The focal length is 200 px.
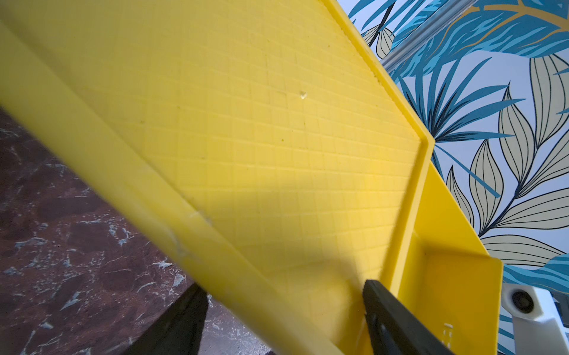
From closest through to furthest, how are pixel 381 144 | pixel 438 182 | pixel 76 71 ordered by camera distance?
pixel 76 71, pixel 381 144, pixel 438 182

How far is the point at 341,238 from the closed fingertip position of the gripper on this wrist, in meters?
0.036

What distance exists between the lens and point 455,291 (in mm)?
209

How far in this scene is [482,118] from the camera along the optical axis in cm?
49.2

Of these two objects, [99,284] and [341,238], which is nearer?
[341,238]

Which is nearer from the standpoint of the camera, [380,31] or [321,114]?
[321,114]

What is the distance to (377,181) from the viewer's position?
12.2cm

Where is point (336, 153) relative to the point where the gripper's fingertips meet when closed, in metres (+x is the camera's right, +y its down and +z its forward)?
(0.029, -0.062, 0.015)

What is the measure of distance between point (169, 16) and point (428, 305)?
0.310m

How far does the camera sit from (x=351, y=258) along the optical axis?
96 mm

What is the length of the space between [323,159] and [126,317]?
0.869ft

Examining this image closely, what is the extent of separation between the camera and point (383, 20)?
50.2 cm

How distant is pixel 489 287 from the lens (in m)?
0.192

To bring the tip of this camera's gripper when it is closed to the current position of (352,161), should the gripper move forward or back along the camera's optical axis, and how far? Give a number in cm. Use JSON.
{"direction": "forward", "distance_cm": 2.0}

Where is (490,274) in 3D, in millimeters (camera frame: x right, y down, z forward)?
(207, 93, 199)

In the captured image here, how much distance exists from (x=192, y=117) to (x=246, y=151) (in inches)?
0.89

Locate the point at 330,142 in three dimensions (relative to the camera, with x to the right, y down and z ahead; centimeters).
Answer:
(2.6, -1.8, 11.0)

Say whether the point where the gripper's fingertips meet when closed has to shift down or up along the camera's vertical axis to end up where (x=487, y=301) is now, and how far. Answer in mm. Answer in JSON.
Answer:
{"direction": "down", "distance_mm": 60}

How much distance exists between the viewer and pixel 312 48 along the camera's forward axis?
124 millimetres

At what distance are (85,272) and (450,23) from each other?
85.7cm

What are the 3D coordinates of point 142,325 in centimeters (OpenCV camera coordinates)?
(-15.5, 15.3, 21.7)

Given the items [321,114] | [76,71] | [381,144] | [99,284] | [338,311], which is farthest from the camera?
[99,284]

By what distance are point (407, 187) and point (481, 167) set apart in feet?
1.830

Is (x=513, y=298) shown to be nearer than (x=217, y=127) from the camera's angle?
No

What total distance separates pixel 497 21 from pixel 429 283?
0.596 m

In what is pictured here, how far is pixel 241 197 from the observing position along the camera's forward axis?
2.95 inches

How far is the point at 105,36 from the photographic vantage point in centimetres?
6.4
